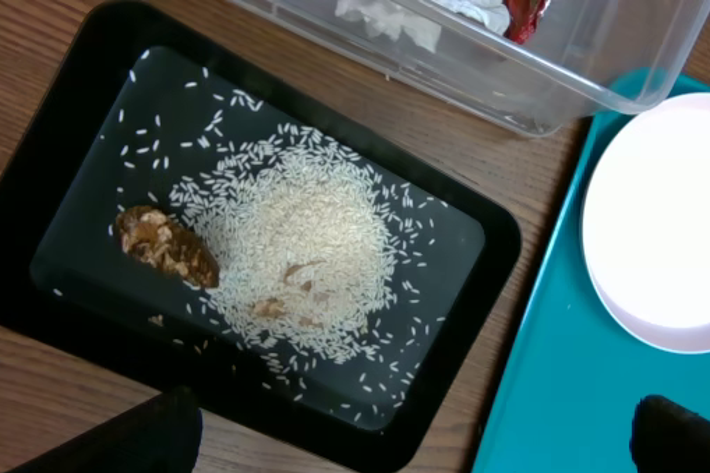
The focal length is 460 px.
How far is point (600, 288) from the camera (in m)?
0.325
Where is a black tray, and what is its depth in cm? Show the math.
Location: (46, 253)
Edges: (24, 139), (456, 370)
Size in the image = sqrt((456 - 24)^2 + (370 - 139)^2) = 490 px
True size: about 27.0 cm
Distance from the camera = focal length * true size / size in the image = 460 * 27.0 / 490 = 25.3 cm
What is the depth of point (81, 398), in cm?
28.0
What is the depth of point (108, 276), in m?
0.276
